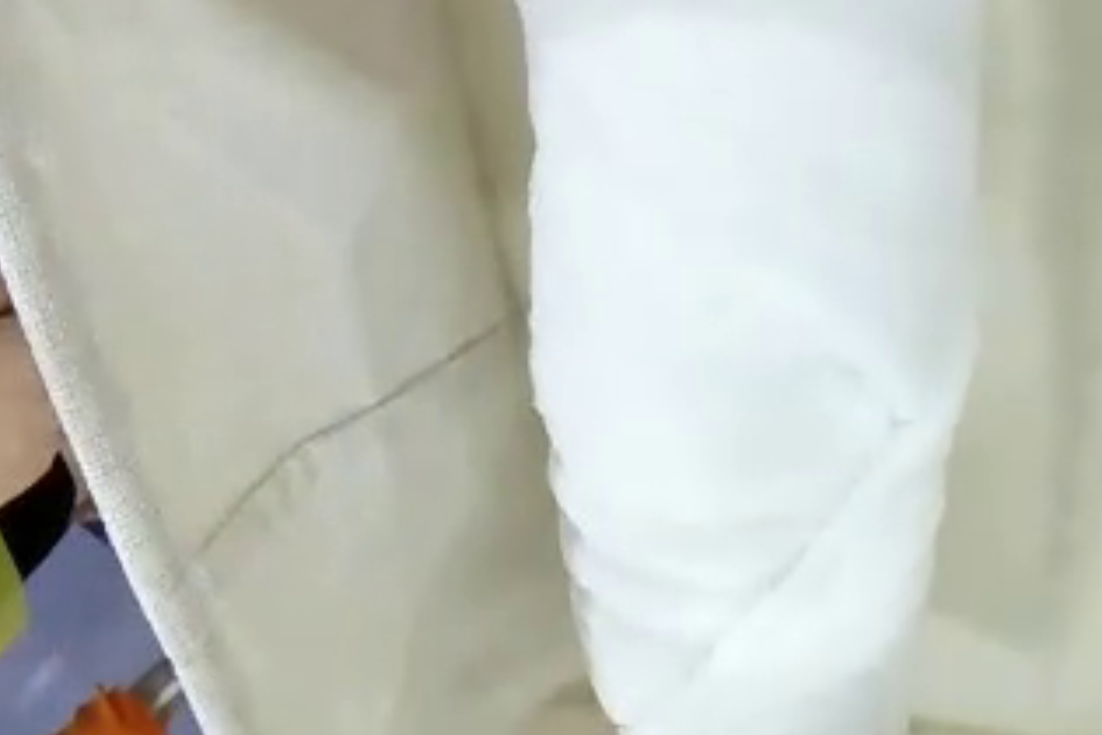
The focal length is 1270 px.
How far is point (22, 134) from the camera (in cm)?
17.4
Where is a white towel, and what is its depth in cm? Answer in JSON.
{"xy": [750, 257], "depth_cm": 21.4}
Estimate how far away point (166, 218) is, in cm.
20.8
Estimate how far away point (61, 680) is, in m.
1.666
